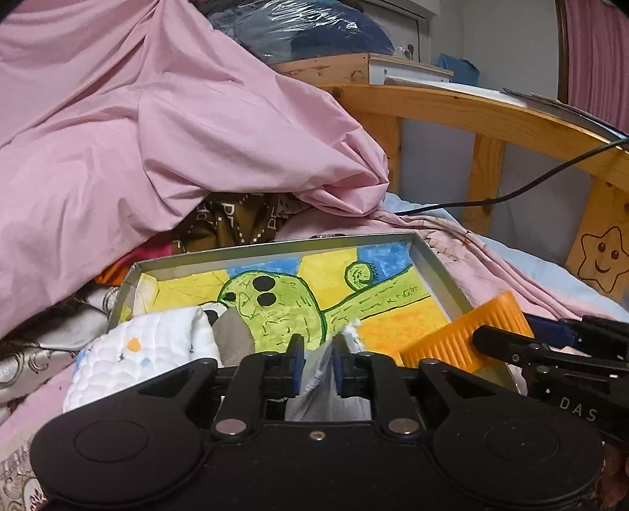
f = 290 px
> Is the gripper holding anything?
It seems to have some thin, greyish-white crumpled material between its fingertips.
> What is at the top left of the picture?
It is a large, rumpled pink sheet or cover.
> how far away is the spot at column 161, row 200 from the camera in this shot
[millimeters] Return JSON.
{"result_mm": 339}
> Please tell me the depth of the spot at column 111, row 157 as seen from the camera. [millimeters] Return JSON.
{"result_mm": 295}
> How far off is the big pink sheet seen at column 157, row 137 from whoever took this picture (millimeters)? Return JSON.
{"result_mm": 325}
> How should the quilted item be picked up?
Pinch a fold of it gently and lift it straight up so it doesn't drag other things along.
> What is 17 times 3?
17 times 3 is 51.
